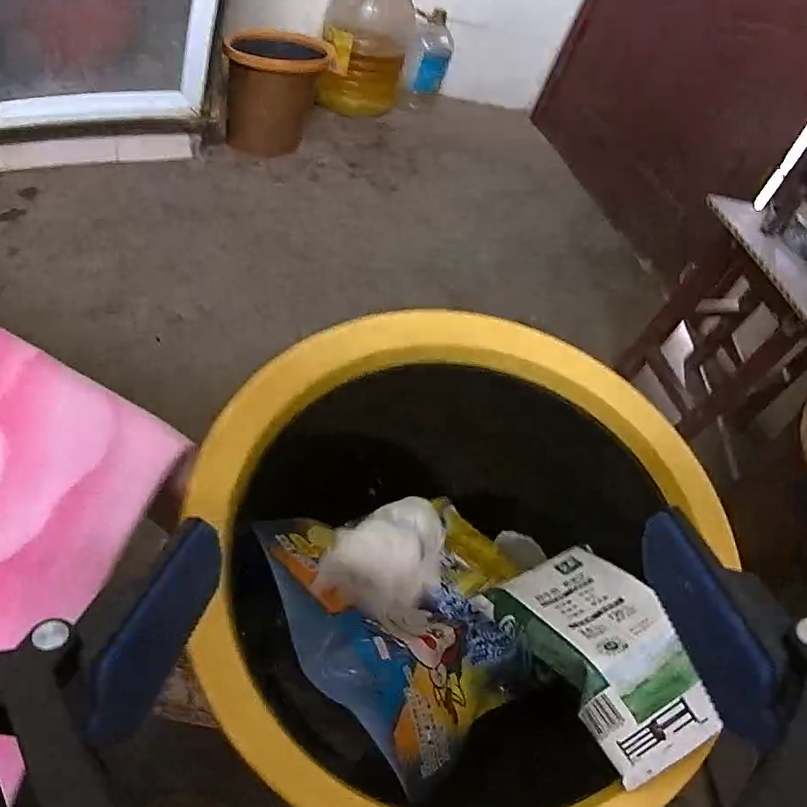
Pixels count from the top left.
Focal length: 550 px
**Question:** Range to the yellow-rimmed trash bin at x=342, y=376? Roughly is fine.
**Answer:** About 10 inches

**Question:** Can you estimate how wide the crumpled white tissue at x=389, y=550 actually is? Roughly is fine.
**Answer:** About 2 inches

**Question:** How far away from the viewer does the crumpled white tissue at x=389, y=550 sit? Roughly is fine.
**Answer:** About 10 inches

